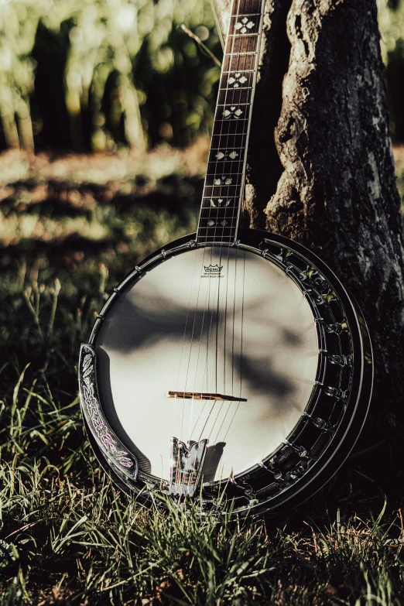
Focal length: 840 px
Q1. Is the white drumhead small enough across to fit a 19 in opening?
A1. yes

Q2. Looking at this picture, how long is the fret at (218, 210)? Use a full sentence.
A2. The estimated length of the fret at (218, 210) is 1.8 in.

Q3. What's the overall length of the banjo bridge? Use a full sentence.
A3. The span of the banjo bridge along its longest direction is 3.5 in.

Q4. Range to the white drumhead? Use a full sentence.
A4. As far as I can tell, the white drumhead is 38.1 in from the camera.

